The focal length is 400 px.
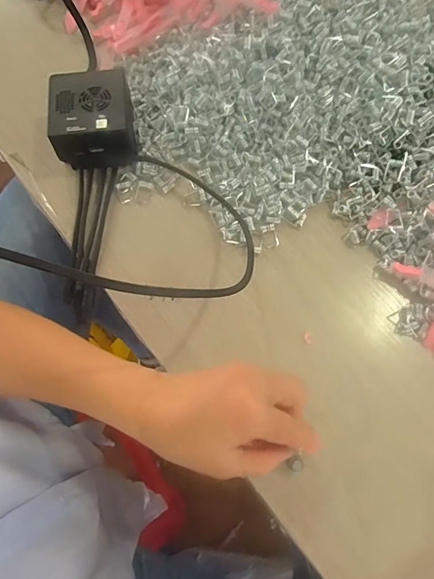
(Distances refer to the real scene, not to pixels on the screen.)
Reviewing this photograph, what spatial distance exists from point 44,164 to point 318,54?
29.6 cm

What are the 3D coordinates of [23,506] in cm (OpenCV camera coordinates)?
(-13.4, 15.1, 27.7)

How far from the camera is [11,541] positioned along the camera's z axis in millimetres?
258

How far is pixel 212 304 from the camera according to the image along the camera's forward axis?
0.361m

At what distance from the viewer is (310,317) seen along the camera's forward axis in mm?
361

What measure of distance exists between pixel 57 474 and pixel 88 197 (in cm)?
25.2

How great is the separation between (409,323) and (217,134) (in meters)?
0.255

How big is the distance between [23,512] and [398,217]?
383 millimetres

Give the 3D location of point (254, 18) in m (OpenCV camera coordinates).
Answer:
(0.038, -0.276, 0.407)

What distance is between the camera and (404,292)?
14.07 inches

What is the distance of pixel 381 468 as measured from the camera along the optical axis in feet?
1.031

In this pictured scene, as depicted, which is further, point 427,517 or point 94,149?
point 94,149

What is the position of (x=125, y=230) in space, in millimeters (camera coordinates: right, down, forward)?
(-88, -57, 385)

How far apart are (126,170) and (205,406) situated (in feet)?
0.849

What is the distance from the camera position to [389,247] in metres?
0.366

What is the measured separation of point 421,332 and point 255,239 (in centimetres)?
16.7

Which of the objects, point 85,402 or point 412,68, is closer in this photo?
point 85,402

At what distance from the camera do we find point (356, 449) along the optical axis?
320 mm

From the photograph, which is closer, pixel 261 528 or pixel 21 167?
pixel 21 167

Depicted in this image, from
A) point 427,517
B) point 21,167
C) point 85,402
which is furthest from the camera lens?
point 21,167

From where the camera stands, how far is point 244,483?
1034 mm

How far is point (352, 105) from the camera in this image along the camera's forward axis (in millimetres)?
387

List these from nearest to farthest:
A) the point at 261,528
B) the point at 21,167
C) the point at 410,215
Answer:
the point at 410,215, the point at 21,167, the point at 261,528
